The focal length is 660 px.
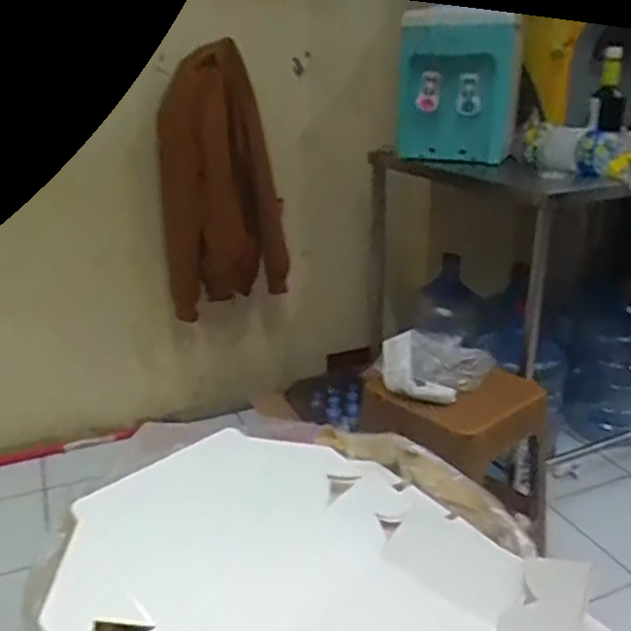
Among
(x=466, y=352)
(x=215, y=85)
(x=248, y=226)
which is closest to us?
(x=466, y=352)

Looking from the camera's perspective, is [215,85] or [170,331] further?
[170,331]

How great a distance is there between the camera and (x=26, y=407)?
1.914m

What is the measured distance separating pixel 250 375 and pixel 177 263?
0.489 meters

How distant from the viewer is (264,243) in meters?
1.868

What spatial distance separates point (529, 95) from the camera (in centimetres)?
183.6

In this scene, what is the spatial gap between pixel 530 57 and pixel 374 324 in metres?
0.919

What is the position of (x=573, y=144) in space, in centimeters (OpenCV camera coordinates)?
(59.8, -39.8, 153.6)

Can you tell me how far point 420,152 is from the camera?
180.9 cm

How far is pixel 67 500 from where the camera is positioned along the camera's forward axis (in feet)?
5.554

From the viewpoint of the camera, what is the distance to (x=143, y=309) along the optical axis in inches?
72.20

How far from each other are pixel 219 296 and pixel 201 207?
1.124 feet

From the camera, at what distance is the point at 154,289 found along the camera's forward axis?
1.812 metres

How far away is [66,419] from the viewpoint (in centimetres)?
193.0

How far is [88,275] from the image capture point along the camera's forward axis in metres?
1.826

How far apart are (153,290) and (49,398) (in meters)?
0.457

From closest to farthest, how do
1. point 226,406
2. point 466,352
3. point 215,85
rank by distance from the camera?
point 466,352 → point 215,85 → point 226,406

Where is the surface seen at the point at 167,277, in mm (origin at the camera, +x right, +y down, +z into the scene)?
(-399, -103, 1781)

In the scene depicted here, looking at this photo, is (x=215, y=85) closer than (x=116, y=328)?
Yes

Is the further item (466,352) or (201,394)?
(201,394)

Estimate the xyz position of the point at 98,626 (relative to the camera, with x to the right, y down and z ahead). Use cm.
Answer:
(-15.2, 21.8, 46.3)

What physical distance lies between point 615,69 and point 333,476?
1635 millimetres

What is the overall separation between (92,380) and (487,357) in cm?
115.3
